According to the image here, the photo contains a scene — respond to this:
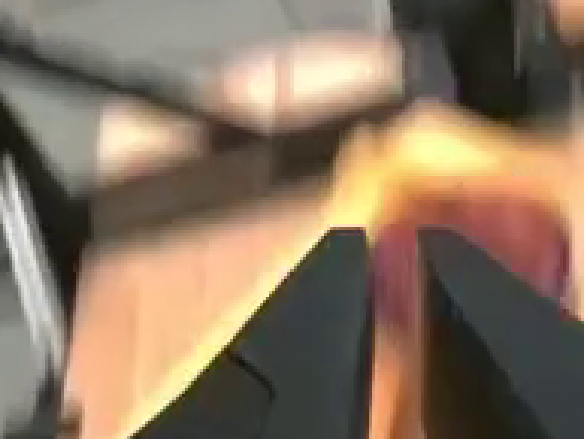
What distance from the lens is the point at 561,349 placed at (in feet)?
0.252

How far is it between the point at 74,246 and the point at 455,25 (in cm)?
36.8

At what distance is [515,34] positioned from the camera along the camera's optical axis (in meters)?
0.715

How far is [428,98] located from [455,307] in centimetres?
65.8

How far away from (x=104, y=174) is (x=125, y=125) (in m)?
0.064

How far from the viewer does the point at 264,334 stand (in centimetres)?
7.8

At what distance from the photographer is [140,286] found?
2.550ft

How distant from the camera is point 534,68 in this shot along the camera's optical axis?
75.7 centimetres

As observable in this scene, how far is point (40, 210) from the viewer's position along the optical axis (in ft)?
2.581

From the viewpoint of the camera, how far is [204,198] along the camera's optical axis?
81.1 centimetres

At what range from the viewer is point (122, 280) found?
789mm

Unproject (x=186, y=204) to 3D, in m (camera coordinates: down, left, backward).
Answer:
(-0.014, 0.087, -0.813)

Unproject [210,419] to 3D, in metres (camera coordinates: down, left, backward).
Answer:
(0.013, 0.005, -0.066)

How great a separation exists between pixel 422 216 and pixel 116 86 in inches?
12.62

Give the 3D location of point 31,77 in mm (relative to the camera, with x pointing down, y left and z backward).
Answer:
(-105, 190, -707)

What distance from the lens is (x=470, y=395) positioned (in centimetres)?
8.8
